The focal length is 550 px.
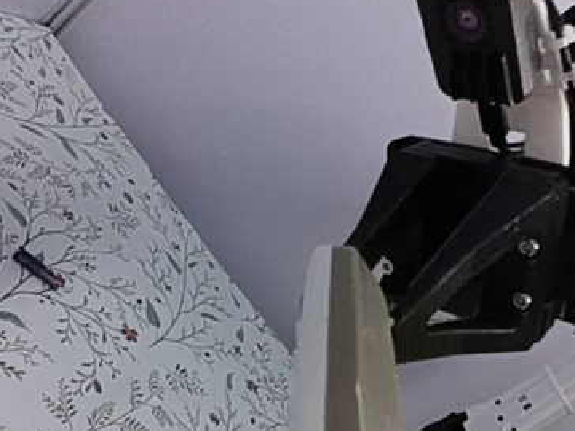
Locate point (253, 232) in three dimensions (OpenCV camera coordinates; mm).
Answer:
(-47, 23, 745)

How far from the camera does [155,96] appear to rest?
75.7 centimetres

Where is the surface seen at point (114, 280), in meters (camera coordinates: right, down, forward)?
(-0.156, 0.055, 0.472)

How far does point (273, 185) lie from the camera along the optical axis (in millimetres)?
734

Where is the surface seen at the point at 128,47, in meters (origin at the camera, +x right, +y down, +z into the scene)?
(-0.236, -0.249, 0.759)

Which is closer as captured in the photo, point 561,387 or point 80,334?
point 80,334

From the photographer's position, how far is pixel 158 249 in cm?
57.8

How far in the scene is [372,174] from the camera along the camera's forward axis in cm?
70.7

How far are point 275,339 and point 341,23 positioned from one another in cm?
42.2

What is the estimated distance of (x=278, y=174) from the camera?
2.401ft

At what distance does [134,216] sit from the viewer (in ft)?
1.920

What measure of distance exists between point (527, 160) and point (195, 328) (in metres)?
0.409

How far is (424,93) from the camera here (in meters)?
0.684

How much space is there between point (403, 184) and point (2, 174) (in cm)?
37.1

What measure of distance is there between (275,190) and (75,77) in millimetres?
317

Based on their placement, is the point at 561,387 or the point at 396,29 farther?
the point at 396,29

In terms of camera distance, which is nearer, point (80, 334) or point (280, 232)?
point (80, 334)

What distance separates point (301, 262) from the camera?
73.6 cm

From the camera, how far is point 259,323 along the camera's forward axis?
2.197 ft

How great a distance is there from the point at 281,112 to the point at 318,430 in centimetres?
66.2

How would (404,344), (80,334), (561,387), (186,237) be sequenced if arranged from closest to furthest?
(404,344), (80,334), (561,387), (186,237)

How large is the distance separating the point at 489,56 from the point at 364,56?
0.552 m

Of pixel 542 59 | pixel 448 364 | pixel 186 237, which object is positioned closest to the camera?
pixel 542 59
